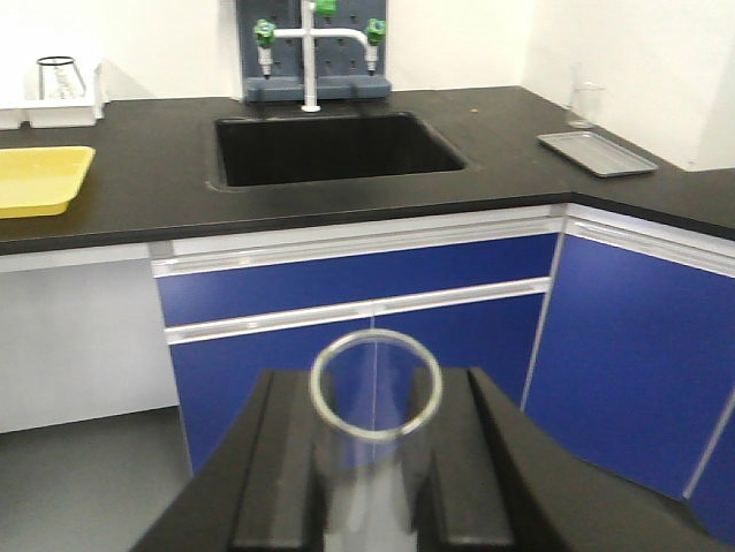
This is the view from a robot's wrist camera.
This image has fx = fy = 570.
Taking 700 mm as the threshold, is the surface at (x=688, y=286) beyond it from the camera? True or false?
true
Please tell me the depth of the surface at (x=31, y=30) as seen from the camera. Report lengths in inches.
The camera is 53.8 in from the surface at (x=31, y=30).
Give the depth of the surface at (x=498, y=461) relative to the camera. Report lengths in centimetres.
The camera is 9.3 cm from the surface at (x=498, y=461).
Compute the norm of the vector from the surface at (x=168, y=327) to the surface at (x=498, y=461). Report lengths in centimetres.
The distance is about 101.0 cm.
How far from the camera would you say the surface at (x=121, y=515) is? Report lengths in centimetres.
133.0 cm.
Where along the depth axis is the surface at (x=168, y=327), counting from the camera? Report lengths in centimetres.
Roughly 102.8 cm.
